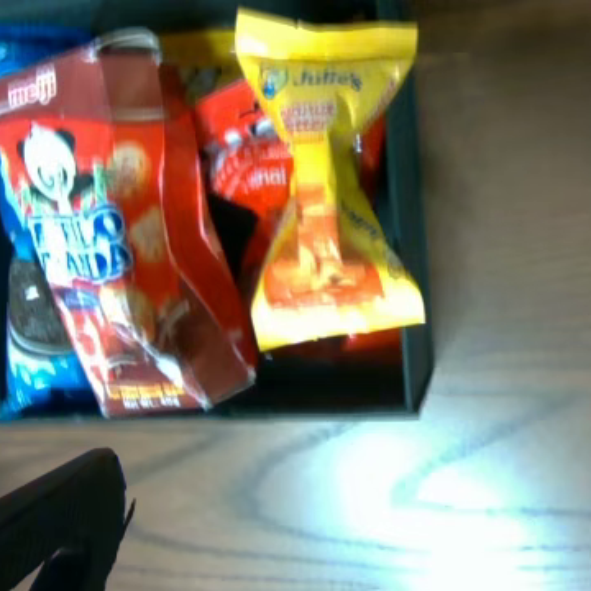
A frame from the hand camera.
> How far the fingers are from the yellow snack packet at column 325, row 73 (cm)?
14.1 cm.
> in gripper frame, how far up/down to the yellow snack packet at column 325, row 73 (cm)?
6.4 cm up.
